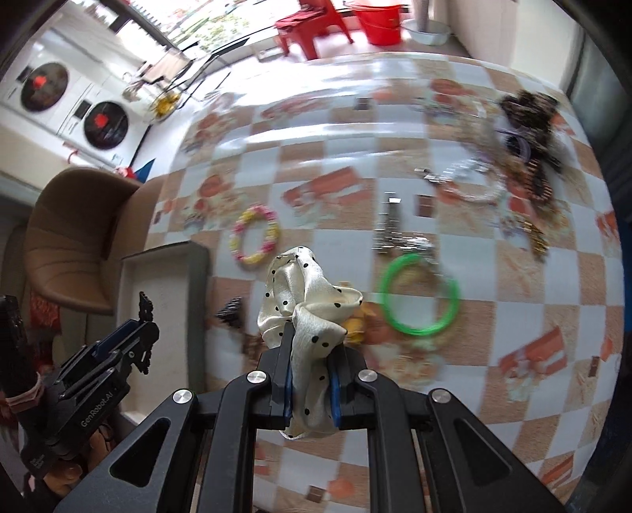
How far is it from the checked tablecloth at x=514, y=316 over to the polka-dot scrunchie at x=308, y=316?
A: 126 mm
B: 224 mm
B
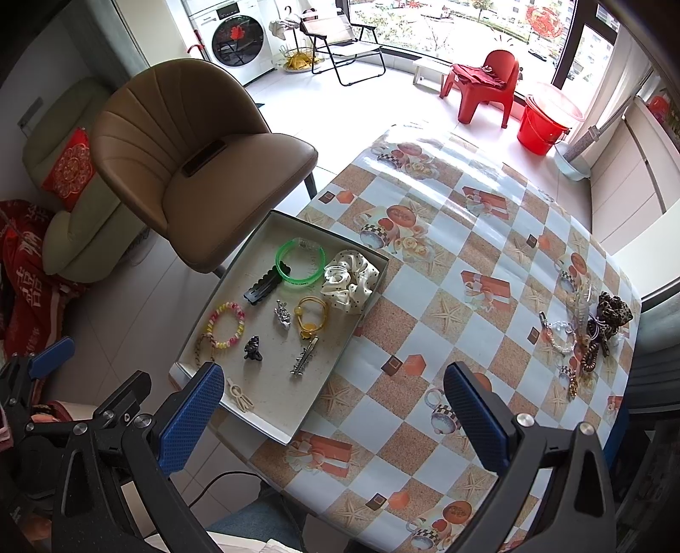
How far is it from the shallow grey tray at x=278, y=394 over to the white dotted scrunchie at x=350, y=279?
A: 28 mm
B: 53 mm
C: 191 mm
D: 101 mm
C
